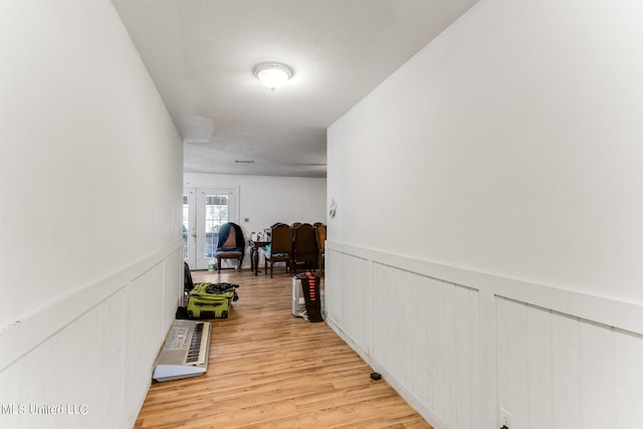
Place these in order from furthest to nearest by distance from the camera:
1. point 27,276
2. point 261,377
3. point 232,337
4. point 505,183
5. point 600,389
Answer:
point 232,337 → point 261,377 → point 505,183 → point 600,389 → point 27,276

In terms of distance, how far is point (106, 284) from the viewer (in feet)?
4.66

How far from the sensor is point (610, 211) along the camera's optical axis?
1025 millimetres

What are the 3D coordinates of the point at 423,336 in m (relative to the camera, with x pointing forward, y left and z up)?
(1.94, -0.63, -0.75)

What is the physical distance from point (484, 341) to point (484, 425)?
15.5 inches

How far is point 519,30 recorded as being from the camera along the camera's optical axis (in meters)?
1.32

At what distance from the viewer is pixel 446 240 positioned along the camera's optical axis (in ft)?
5.75

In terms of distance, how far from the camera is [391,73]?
7.52ft

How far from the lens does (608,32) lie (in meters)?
1.03

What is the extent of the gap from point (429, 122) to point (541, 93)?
2.29ft

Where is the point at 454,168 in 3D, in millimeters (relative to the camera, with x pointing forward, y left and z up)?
(1697, -721, 250)

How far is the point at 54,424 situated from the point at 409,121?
223 cm

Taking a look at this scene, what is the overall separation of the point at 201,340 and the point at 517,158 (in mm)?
2929

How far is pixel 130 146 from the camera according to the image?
1.84 meters

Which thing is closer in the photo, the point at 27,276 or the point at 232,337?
the point at 27,276

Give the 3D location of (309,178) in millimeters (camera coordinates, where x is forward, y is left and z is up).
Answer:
(8055, 297, 930)

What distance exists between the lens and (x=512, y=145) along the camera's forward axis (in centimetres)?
136

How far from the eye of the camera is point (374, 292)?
258 cm

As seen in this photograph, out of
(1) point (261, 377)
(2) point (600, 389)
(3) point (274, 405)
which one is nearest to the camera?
(2) point (600, 389)

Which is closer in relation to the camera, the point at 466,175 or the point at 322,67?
the point at 466,175

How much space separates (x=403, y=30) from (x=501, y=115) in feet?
2.54

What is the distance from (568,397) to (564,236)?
0.58 m
